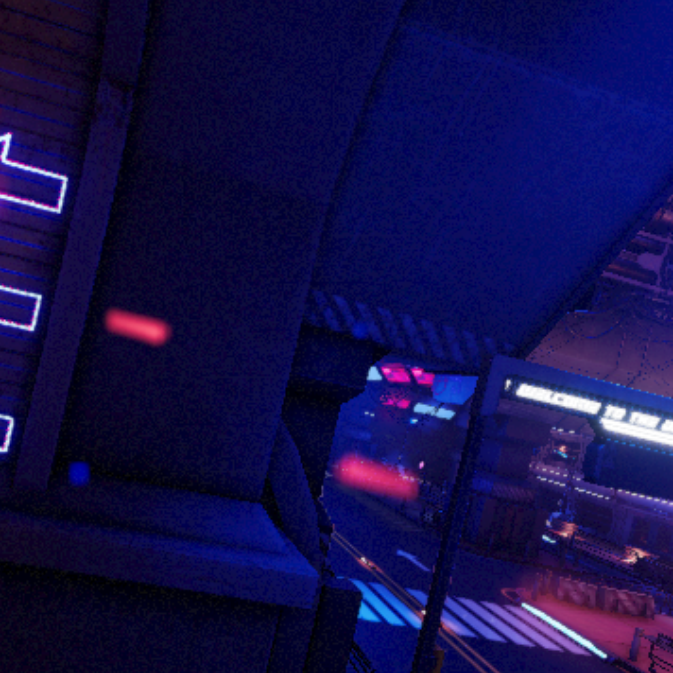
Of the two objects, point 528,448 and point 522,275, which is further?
point 528,448

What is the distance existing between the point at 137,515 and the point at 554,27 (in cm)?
805

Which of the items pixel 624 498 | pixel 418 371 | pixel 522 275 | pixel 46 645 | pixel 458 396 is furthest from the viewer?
pixel 624 498

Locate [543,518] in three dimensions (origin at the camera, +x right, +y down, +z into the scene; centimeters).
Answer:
(1132, 1039, 3537)

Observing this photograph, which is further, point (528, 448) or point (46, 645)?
point (528, 448)

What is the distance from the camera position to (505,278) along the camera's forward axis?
10751 mm

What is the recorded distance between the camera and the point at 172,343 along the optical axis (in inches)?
283

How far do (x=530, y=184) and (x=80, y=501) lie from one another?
7666 mm

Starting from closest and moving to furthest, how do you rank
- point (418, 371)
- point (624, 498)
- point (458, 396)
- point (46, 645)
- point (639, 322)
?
1. point (46, 645)
2. point (639, 322)
3. point (458, 396)
4. point (418, 371)
5. point (624, 498)

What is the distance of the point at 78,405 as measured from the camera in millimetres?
6777

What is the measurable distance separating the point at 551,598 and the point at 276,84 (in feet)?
82.8

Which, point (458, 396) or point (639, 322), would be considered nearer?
point (639, 322)

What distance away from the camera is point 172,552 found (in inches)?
252

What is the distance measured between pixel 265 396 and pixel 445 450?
62.3 meters

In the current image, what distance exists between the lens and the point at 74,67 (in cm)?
671

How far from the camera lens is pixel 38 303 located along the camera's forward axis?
660cm

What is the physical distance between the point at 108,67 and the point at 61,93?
2.26 feet

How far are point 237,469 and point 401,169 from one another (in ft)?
16.2

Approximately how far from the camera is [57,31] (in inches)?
255

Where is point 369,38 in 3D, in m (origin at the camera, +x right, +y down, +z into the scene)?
(0.30, -3.23, 7.13)

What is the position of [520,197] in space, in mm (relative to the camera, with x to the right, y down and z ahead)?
(2631, -1998, 9761)

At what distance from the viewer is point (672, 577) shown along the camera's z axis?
1432 inches

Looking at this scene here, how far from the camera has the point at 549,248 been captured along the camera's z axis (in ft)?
34.2
